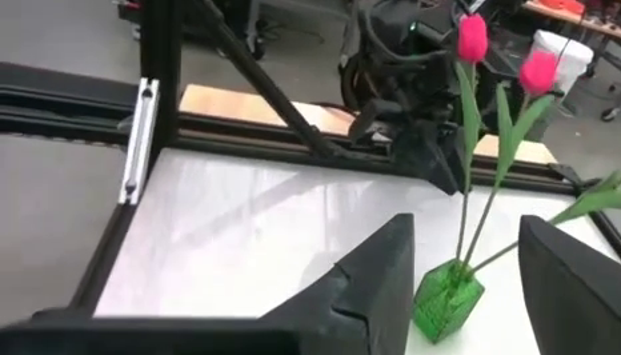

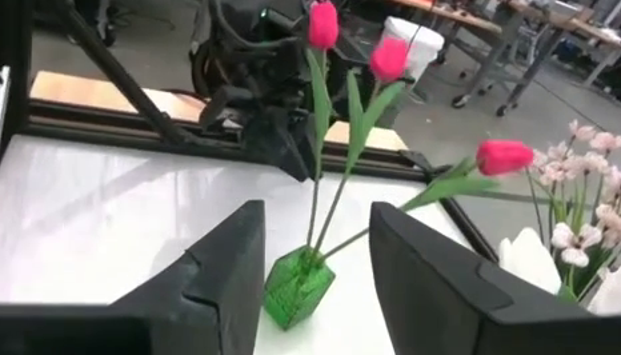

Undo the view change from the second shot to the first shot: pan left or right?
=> right
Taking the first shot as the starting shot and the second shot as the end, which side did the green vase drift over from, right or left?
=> right
